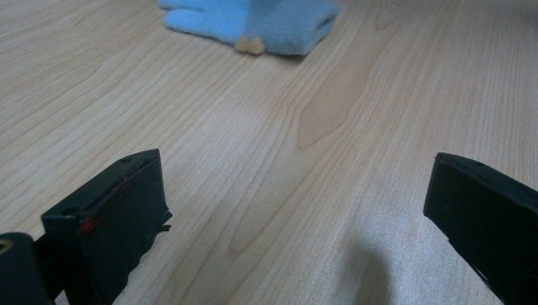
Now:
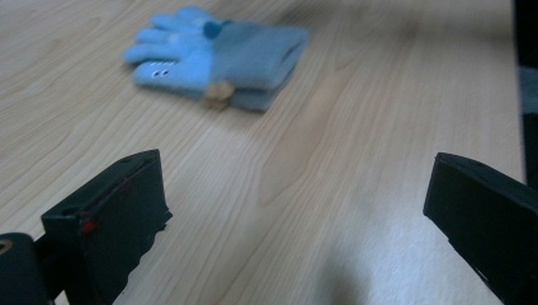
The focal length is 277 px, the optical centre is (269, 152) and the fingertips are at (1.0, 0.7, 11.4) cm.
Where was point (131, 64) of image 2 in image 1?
[163, 8]
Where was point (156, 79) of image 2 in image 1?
[187, 27]
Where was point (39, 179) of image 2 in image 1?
[67, 108]
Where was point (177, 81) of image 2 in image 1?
[208, 32]
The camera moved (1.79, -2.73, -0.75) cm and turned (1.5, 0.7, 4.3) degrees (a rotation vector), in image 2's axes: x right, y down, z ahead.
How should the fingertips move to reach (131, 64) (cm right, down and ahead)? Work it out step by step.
In image 1: (163, 8)
Lens distortion: small
Without the rotation = (163, 8) rotated by (-1.5, -0.7, -4.3) degrees = (150, 25)
Disparity in y = 25 - 64 = -39 px
Pixels from centre = 25 - 152 = -127 px
Depth = (focal length · move down - pixels from centre · move ahead) / disparity = (277 · (-2.73) - (-127) · (-0.75)) / (-39) = (-756.21 - 95.25) / (-39) = -851.46 / (-39) = 21.8 cm
Right of the camera ≈ -11.0 cm
Down from the camera ≈ -7.0 cm
From the fingertips = (right, down, depth) - fingertips = (-11.0, -7.0, 21.8) - (1.0, 0.7, 11.4) = (-12.0, -7.7, 10.4) cm
Is that point where the fingertips would close? no
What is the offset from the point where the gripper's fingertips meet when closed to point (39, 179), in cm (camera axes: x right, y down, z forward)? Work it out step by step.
In image 1: (67, 108)
Lens distortion: small
Without the rotation = (67, 108) rotated by (-1.5, -0.7, -4.3) degrees = (60, 130)
Disparity in y = 130 - 179 = -49 px
Pixels from centre = 130 - 152 = -22 px
Depth = (focal length · move down - pixels from centre · move ahead) / disparity = (277 · (-2.73) - (-22) · (-0.75)) / (-49) = (-756.21 - 16.5) / (-49) = -772.71 / (-49) = 15.8 cm
Right of the camera ≈ -13.3 cm
Down from the camera ≈ 1.6 cm
From the fingertips = (right, down, depth) - fingertips = (-13.3, 1.6, 15.8) - (1.0, 0.7, 11.4) = (-14.3, 0.9, 4.4) cm
Is that point where the fingertips would close? no
